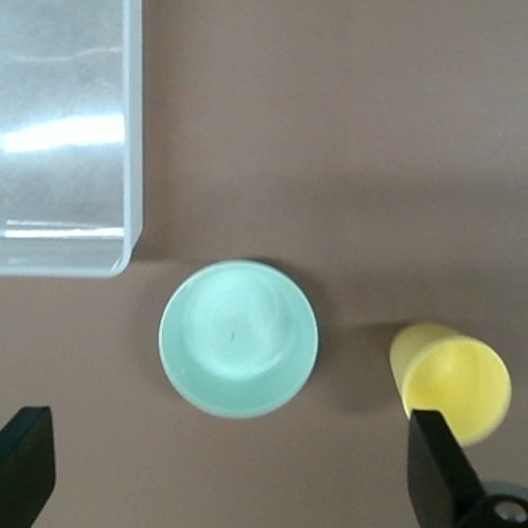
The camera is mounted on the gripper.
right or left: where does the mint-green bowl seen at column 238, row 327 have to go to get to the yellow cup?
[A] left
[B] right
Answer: B
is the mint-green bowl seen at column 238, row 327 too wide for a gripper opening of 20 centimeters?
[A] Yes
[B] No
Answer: B
